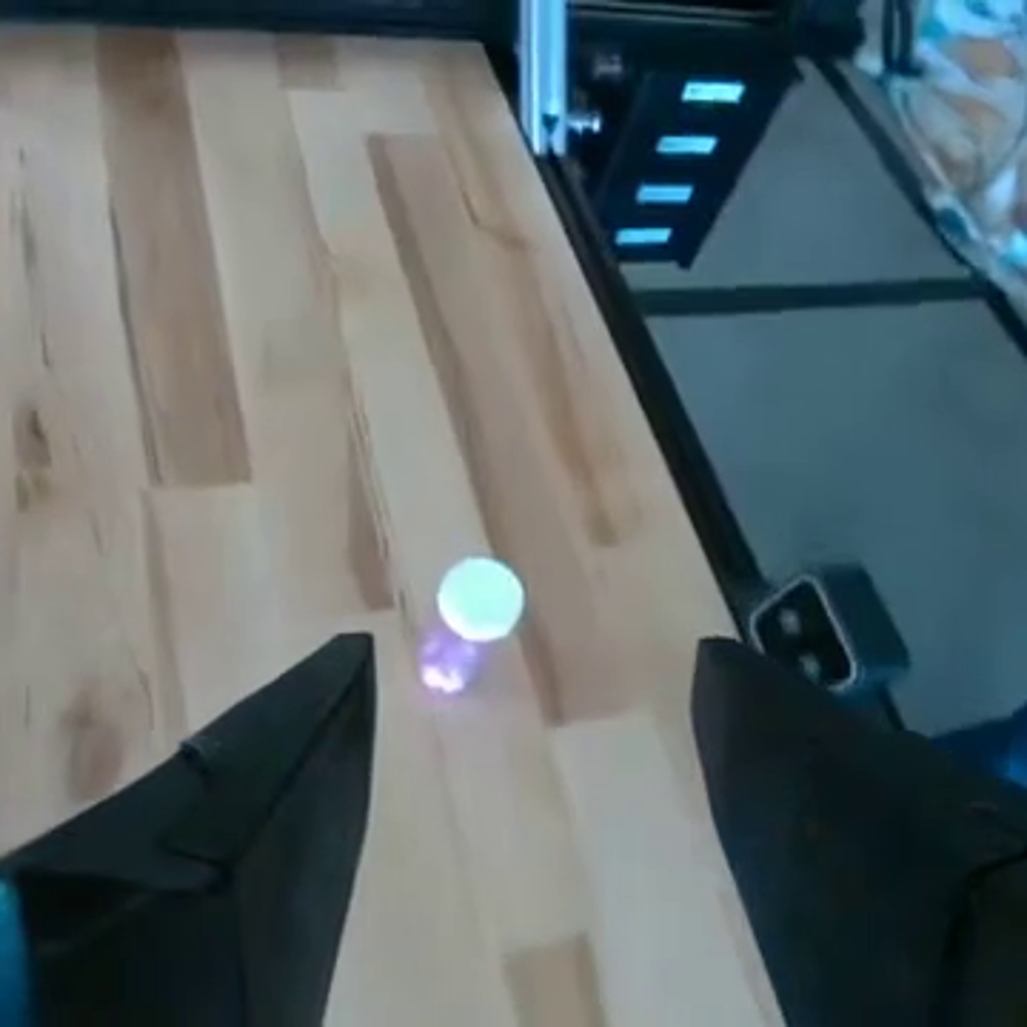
To grasp the white cap at <477, 594>, what opening width is needed? Roughly is fine. Write numbers in words.

Three centimetres

